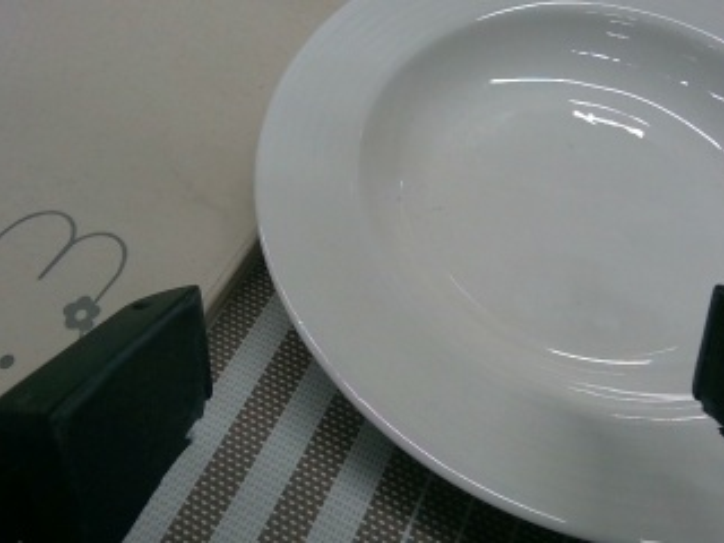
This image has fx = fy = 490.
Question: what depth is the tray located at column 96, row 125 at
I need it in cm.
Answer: 20.1 cm.

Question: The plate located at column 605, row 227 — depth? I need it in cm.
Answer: 16.1 cm.

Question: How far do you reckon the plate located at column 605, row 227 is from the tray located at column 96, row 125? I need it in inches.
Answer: 7.7 in.

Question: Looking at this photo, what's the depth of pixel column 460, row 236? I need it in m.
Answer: 0.162 m.

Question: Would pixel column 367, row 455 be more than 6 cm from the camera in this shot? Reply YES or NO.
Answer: YES.

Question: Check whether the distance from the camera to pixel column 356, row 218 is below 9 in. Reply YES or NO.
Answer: YES.

